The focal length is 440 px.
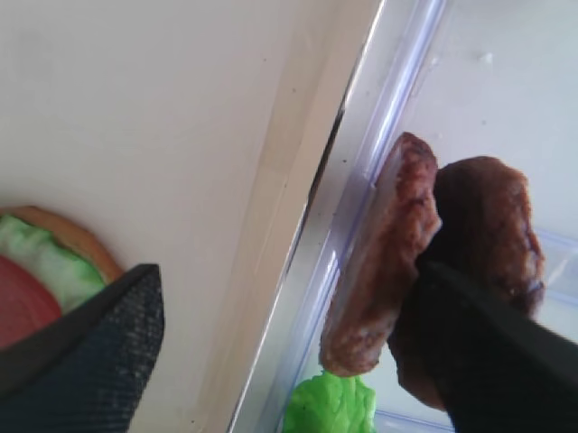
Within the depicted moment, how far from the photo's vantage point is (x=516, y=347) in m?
0.08

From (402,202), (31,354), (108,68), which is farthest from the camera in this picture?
(108,68)

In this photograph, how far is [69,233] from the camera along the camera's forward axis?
200mm

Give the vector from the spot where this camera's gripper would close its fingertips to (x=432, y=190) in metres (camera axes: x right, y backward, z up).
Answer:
(0.041, -0.005, 0.028)

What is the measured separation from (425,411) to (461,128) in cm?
16.1

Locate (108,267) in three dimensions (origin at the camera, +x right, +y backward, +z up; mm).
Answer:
(-85, -206, -30)

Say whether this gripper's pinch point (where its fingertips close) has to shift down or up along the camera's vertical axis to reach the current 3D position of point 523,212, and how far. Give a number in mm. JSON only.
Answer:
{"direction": "up", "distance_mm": 22}

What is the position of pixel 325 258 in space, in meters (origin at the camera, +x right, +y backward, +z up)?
(0.017, -0.222, -0.029)

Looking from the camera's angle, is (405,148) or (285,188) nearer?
(405,148)

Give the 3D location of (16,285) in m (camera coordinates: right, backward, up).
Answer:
(-0.116, -0.187, -0.035)

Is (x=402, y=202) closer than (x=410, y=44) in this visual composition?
Yes

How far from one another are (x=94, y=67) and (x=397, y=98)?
0.431 ft

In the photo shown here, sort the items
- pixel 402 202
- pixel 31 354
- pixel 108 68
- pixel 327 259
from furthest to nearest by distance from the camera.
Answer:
pixel 327 259 > pixel 108 68 > pixel 402 202 > pixel 31 354

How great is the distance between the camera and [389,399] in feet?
0.82

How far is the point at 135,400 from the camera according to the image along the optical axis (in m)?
0.10

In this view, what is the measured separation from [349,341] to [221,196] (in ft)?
0.34

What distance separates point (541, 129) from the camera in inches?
7.95

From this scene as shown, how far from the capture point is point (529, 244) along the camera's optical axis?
12.5cm

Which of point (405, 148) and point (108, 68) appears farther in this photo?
point (108, 68)

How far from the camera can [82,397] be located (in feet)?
0.26

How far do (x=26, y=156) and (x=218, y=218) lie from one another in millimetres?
89

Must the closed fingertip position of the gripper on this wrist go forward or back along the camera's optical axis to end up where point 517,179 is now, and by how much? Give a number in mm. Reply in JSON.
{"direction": "forward", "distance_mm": 18}

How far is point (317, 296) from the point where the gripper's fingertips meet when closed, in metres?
0.11

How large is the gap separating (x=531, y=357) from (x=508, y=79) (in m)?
0.16

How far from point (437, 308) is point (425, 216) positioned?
0.086ft

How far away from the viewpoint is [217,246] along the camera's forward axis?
21.5 cm

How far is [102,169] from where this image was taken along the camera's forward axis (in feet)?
0.66
